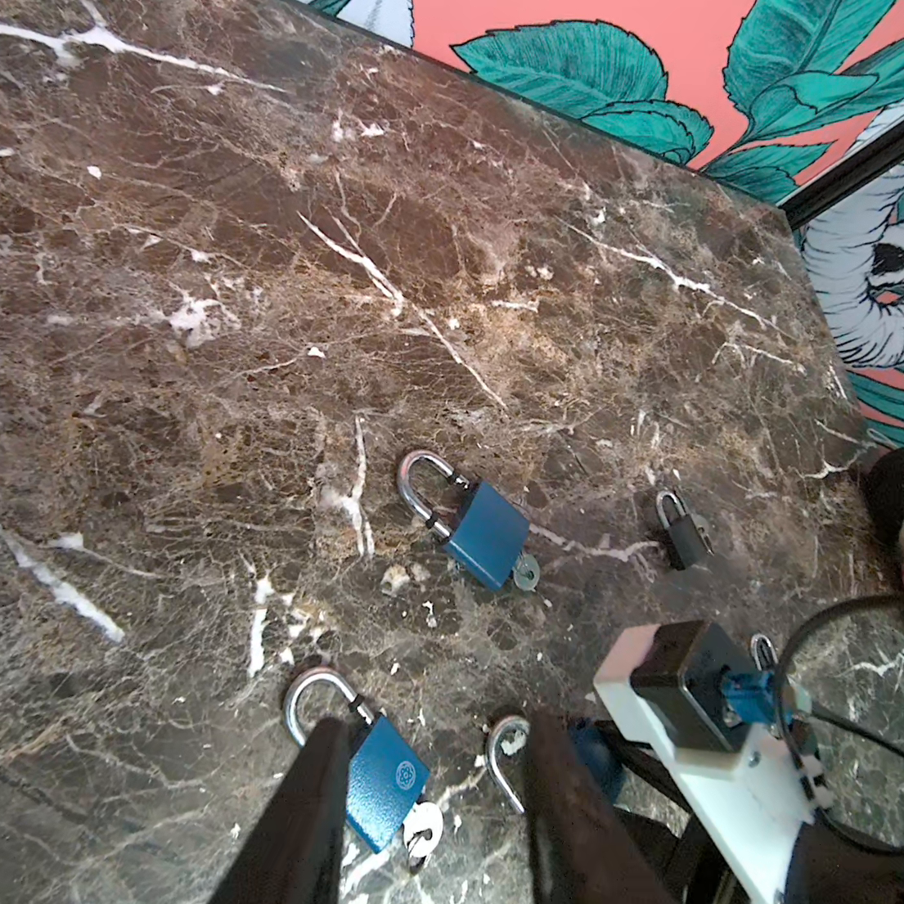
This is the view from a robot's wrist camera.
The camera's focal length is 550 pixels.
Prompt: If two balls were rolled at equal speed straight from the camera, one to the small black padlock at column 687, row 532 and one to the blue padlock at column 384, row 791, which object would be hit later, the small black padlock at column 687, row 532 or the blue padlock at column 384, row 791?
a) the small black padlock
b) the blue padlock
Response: a

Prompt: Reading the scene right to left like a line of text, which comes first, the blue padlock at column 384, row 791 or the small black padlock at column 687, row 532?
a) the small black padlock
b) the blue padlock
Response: a

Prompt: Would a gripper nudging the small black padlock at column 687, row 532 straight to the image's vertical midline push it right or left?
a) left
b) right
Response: a

